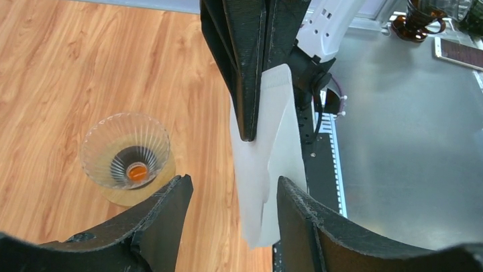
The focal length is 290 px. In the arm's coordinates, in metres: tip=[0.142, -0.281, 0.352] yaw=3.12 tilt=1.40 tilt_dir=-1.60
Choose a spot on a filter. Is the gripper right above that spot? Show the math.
Filter: at (126, 145)
Going straight down, the gripper lands at: (218, 267)
Error right in the image ≈ -0.123 m
Error up in the image ≈ 0.122 m
Image right, in the arm's axes = (cos(yaw), sin(yaw)) = (cos(3.12), sin(3.12)) = (-1.000, 0.022)
Image up, in the arm's axes = (-sin(yaw), cos(yaw)) = (-0.022, -1.000)
Move = error right × image right + error up × image up = -0.123 × (-1.000, 0.022) + 0.122 × (-0.022, -1.000) = (0.120, -0.125) m
Target = tip + move = (0.142, -0.281) + (0.120, -0.125) = (0.262, -0.406) m
Length of the move = √(0.120² + (-0.125)²) = 0.173 m
Lined up (within 0.02 m)? 0.173 ≥ 0.02, so no
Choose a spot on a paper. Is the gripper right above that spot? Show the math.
Paper: at (268, 158)
Going straight down, the gripper lands at: (218, 267)
Error right in the image ≈ 0.019 m
Error up in the image ≈ 0.010 m
Image right, in the arm's axes = (cos(yaw), sin(yaw)) = (cos(3.12), sin(3.12)) = (-1.000, 0.022)
Image up, in the arm's axes = (-sin(yaw), cos(yaw)) = (-0.022, -1.000)
Move = error right × image right + error up × image up = 0.019 × (-1.000, 0.022) + 0.010 × (-0.022, -1.000) = (-0.019, -0.010) m
Target = tip + move = (0.142, -0.281) + (-0.019, -0.010) = (0.123, -0.291) m
Length of the move = √((-0.019)² + (-0.010)²) = 0.021 m
Lined up (within 0.02 m)? 0.021 ≥ 0.02, so no
